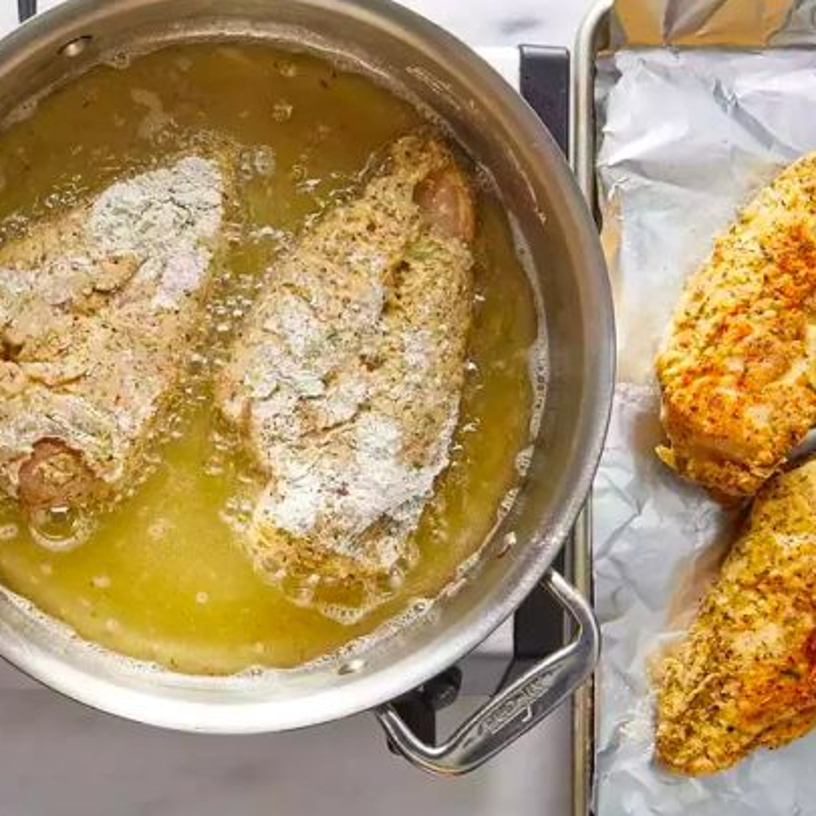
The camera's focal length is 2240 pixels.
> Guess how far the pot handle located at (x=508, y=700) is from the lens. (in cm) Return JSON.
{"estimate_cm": 84}
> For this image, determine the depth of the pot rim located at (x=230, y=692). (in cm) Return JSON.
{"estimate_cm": 87}
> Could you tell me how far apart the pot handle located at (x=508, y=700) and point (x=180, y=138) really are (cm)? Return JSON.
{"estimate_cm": 26}
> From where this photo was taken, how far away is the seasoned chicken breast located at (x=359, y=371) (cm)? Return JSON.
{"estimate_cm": 88}
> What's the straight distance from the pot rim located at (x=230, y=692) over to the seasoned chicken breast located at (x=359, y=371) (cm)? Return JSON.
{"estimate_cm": 14}
